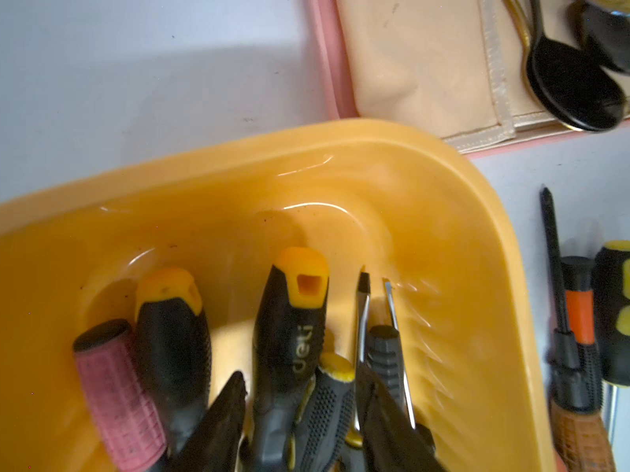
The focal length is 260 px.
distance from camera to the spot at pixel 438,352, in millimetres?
122

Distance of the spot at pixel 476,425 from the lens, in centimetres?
11

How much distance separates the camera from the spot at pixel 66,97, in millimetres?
103

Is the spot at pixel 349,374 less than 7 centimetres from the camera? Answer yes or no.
no

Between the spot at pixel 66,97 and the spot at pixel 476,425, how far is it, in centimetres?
21

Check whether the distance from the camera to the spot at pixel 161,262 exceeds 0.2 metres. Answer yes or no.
no

